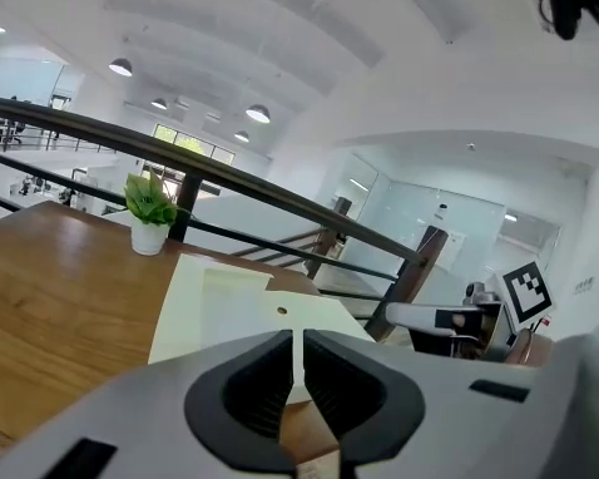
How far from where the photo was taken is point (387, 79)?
6.964 ft

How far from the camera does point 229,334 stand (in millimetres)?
323

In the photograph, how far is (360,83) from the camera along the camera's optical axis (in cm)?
263.4

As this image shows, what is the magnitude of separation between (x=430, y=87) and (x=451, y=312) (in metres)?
2.613

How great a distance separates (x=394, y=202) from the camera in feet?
12.671

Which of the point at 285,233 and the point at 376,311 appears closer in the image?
the point at 376,311

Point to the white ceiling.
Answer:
(399, 23)

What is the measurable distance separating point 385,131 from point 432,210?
1946 mm

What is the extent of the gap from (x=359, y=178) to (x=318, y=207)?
3.355 m

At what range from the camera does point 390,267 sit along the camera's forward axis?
3.305 m

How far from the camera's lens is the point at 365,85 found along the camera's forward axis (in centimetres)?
252.2

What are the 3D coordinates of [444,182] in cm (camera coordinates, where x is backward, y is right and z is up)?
(-293.5, 266.5, 105.5)

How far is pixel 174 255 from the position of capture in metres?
0.480

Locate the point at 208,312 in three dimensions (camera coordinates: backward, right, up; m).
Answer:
(-0.345, -0.182, -0.148)

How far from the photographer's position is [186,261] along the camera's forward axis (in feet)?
1.238

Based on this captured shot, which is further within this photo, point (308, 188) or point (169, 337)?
point (308, 188)

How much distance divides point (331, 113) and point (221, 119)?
3.393 metres

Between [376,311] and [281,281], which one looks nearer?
[281,281]
